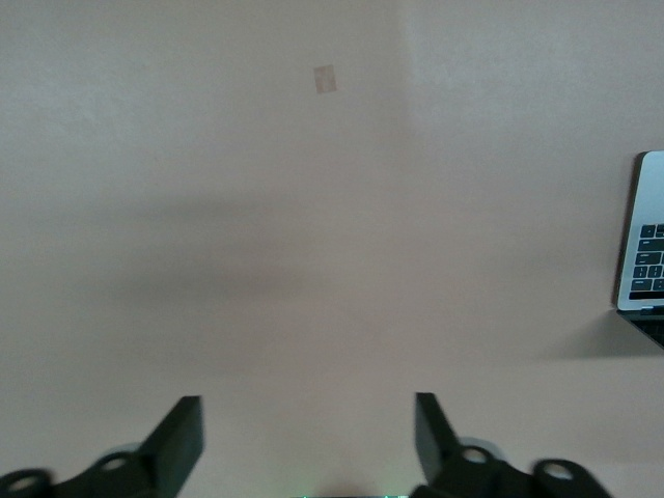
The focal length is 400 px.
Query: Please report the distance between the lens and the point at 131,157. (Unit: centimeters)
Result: 50.3 cm.
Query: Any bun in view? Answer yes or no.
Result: No.
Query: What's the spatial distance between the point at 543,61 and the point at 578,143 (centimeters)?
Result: 10.7 cm.
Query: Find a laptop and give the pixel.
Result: 645,249
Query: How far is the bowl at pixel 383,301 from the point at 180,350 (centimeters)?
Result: Bowl not visible.
